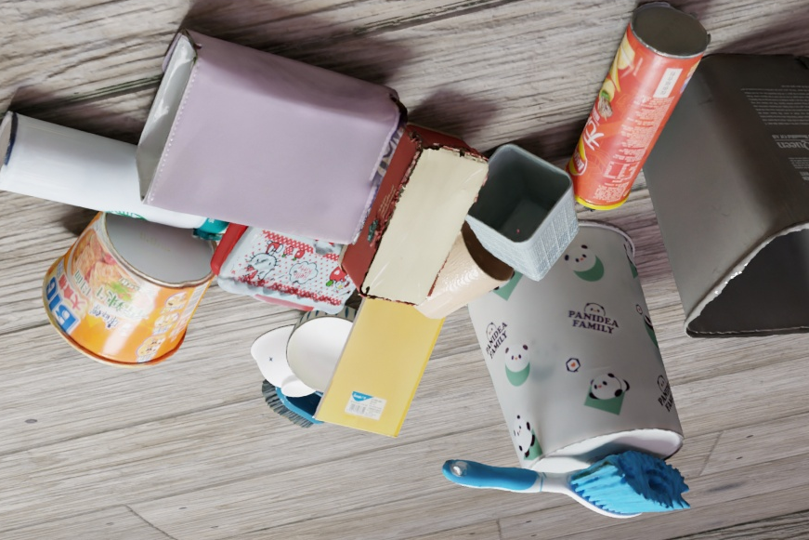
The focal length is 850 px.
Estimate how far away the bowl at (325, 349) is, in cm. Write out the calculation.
Opposite edges: (348, 306), (314, 391)
Real size parallel to the image plane ≈ 11.3 cm
Size in the image = √((348 - 314)² + (391 - 306)²) = 92 px
Depth = focal length × real size / size in the image = 850 × 11.3 / 92 = 104.4 cm
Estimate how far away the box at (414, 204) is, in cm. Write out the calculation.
Opposite edges: (453, 136), (375, 298)
Real size parallel to the image plane ≈ 17.3 cm
Size in the image = √((453 - 375)² + (298 - 136)²) = 180 px
Depth = focal length × real size / size in the image = 850 × 17.3 / 180 = 81.7 cm
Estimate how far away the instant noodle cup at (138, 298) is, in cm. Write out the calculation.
Opposite edges: (43, 280), (212, 279)
Real size parallel to the image plane ≈ 16.4 cm
Size in the image = √((212 - 43)² + (280 - 279)²) = 169 px
Depth = focal length × real size / size in the image = 850 × 16.4 / 169 = 82.5 cm
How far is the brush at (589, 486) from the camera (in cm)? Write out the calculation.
Opposite edges: (450, 481), (675, 468)
Real size parallel to the image plane ≈ 24.2 cm
Size in the image = √((675 - 450)² + (481 - 468)²) = 225 px
Depth = focal length × real size / size in the image = 850 × 24.2 / 225 = 91.4 cm
